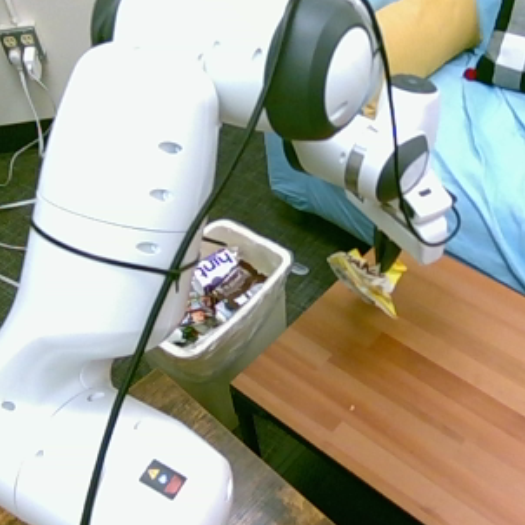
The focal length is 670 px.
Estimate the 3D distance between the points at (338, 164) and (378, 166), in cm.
5.5
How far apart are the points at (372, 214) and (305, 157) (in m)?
0.218
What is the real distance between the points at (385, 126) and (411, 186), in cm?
8.5
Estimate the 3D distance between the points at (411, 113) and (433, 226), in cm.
17.5
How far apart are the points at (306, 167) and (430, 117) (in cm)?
17.4
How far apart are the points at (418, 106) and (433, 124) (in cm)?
4.5
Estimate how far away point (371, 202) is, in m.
1.051
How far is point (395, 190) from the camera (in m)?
0.849
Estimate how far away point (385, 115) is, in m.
0.859
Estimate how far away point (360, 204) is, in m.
1.079
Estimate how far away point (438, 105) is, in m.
0.890
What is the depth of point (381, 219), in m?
1.043
